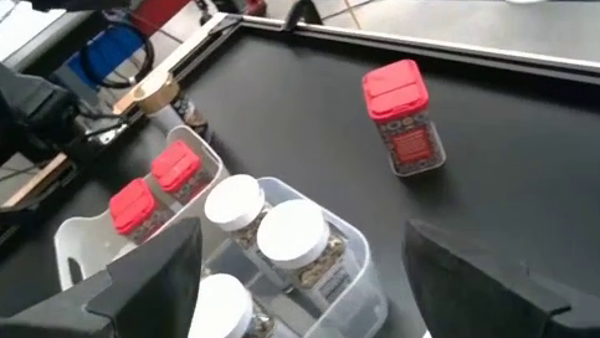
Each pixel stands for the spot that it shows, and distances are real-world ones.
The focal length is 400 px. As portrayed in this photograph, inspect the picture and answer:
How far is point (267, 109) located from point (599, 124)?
0.364m

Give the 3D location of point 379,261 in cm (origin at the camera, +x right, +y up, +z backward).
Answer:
(6.5, -7.7, -34.2)

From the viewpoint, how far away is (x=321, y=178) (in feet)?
1.418

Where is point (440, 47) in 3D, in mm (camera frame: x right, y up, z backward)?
(155, 135, -462)

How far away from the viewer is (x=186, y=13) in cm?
306.7

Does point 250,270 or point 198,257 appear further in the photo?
point 250,270

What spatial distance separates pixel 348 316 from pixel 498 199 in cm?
16.2

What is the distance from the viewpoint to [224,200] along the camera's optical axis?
0.984ft

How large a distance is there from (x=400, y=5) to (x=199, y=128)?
2.023 meters

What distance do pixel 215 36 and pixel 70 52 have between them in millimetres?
411

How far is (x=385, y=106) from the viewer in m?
0.336

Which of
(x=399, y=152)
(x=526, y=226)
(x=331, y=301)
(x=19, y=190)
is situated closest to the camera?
(x=331, y=301)

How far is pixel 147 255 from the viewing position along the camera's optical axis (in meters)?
0.077

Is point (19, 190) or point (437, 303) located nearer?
point (437, 303)

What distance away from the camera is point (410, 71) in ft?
1.151

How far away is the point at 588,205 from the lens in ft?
0.995

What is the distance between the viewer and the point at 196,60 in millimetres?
745

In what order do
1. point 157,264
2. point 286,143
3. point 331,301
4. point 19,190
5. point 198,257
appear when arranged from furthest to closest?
point 19,190
point 286,143
point 331,301
point 198,257
point 157,264

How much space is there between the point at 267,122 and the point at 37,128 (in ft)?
1.198

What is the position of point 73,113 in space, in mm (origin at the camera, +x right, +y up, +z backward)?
(-377, 92, -635)

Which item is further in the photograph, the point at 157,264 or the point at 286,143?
the point at 286,143

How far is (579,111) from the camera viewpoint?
35.5cm

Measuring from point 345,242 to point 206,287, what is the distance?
0.318ft
